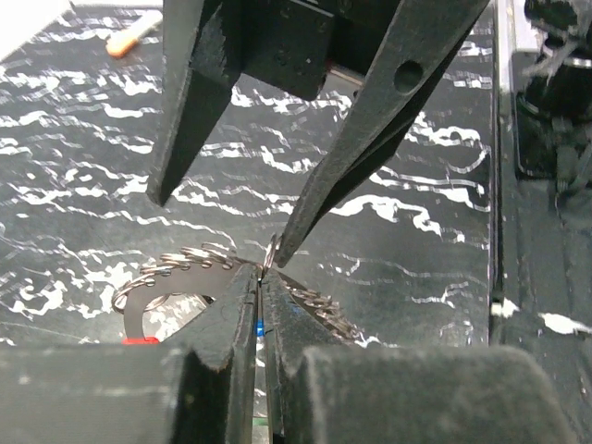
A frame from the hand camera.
how far away is pixel (225, 186) from the camera in this shot
Use centimeters.
=> The camera is 37.1 cm from pixel (225, 186).
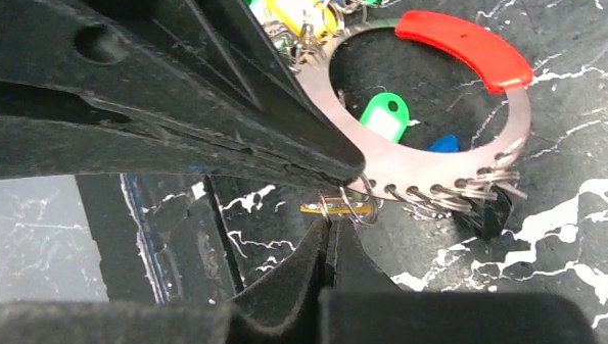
how far away is pixel (468, 75) from the camera in this shot
Use centimeters.
=> The camera is 20.4 cm from pixel (468, 75).
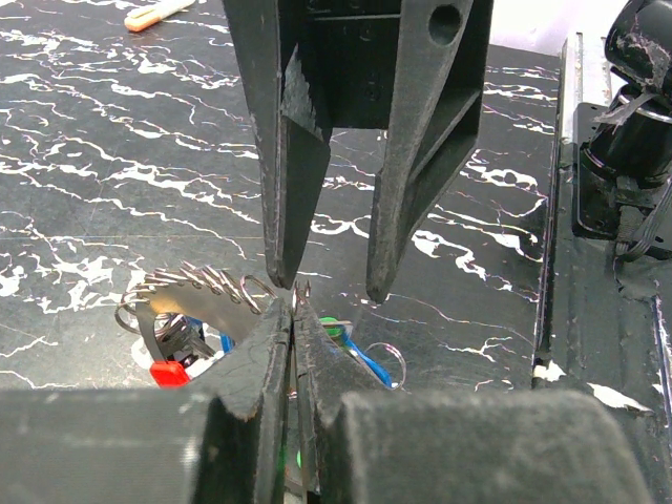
how far away is pixel (394, 212) from the camera in this shot
Use centimeters.
=> The camera is 13.4 cm from pixel (394, 212).
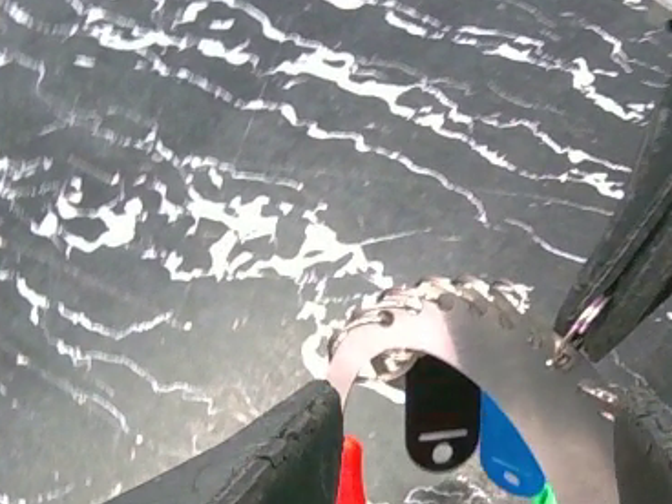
how far away is pixel (442, 172) from the camera in this shot
Use centimeters.
=> The camera is 35.0 cm from pixel (442, 172).
